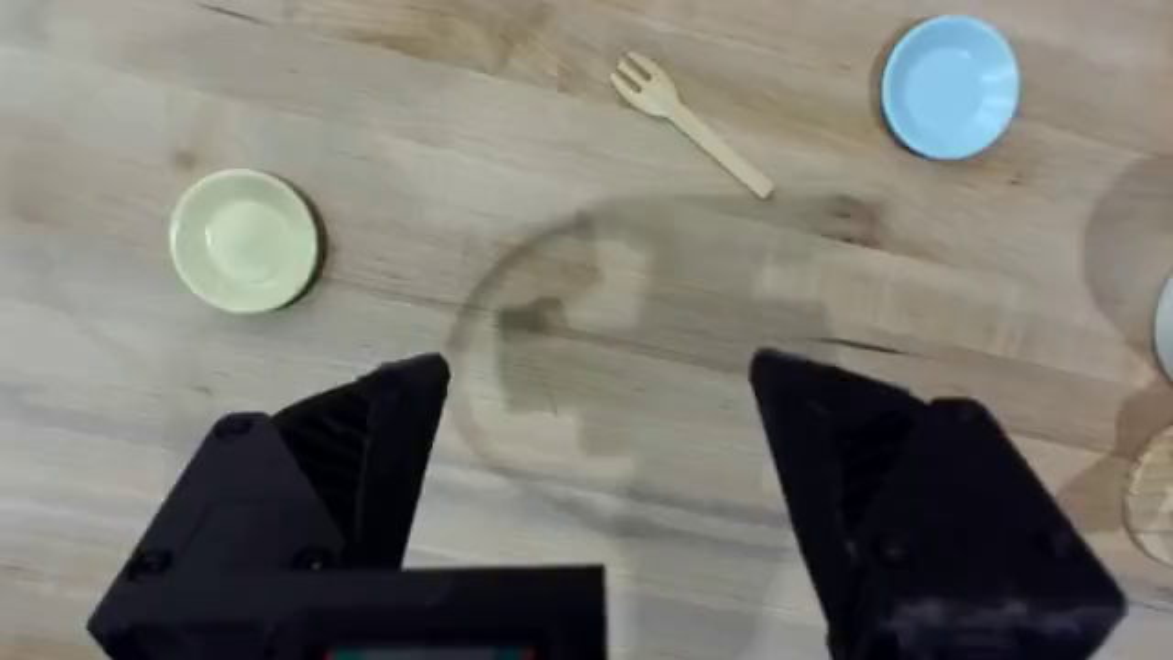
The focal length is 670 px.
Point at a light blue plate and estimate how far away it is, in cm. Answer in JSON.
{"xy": [950, 72], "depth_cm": 38.9}
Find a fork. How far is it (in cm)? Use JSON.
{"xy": [642, 81], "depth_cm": 37.9}
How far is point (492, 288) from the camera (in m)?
0.39
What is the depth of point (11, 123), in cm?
36.9
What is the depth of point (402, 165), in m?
0.38
